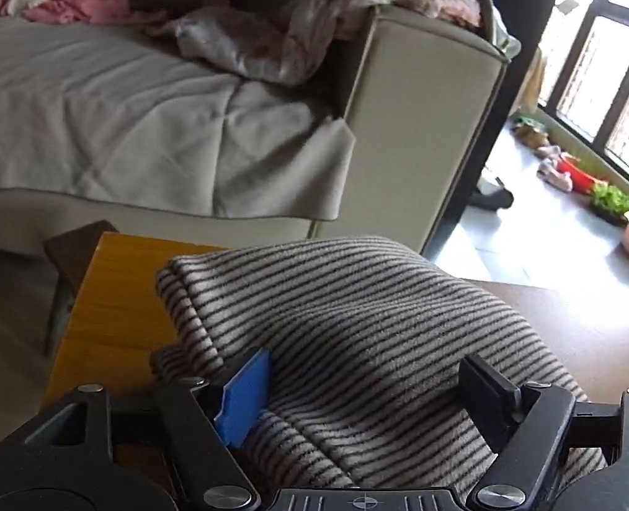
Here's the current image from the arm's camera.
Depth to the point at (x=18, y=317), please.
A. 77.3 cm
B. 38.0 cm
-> A
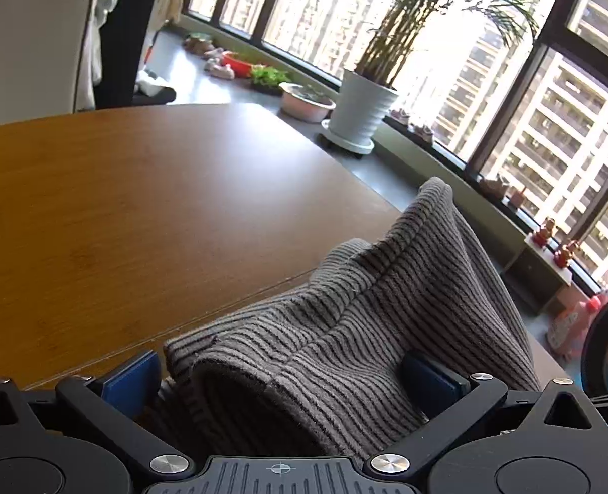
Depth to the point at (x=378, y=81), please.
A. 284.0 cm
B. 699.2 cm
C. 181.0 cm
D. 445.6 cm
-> C
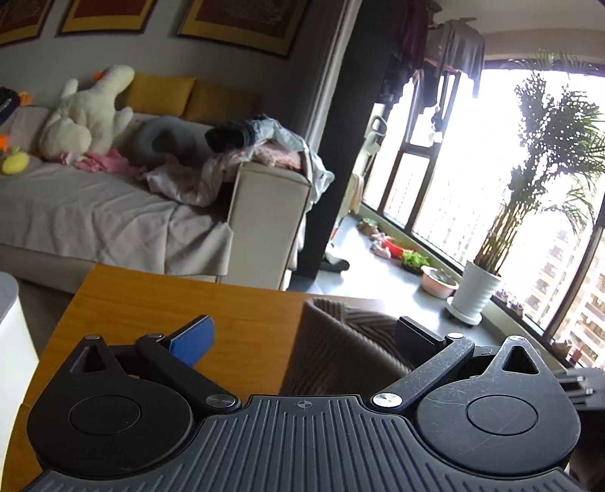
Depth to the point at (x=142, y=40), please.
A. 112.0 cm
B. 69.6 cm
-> A
